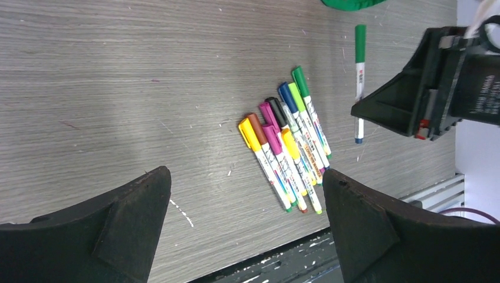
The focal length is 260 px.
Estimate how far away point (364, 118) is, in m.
0.302
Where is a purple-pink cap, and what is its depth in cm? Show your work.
Location: (267, 128)
Endpoints: (266, 124), (279, 153)
Apparent size = √((279 − 266)² + (153 − 124)²) = 32 px
True size ≈ 4.1 cm
Distance = focal length × true size / apparent size = 260 × 4.1 / 32 = 33.3 cm
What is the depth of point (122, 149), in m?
0.246
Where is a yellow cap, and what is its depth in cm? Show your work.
Location: (245, 128)
Endpoints: (242, 120), (256, 151)
Apparent size = √((256 − 242)² + (151 − 120)²) = 34 px
True size ≈ 4.0 cm
Distance = focal length × true size / apparent size = 260 × 4.0 / 34 = 30.6 cm
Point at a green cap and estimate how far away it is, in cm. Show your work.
Location: (297, 73)
Endpoints: (295, 68), (305, 97)
Apparent size = √((305 − 295)² + (97 − 68)²) = 31 px
True size ≈ 4.0 cm
Distance = focal length × true size / apparent size = 260 × 4.0 / 31 = 33.5 cm
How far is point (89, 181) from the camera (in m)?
0.233
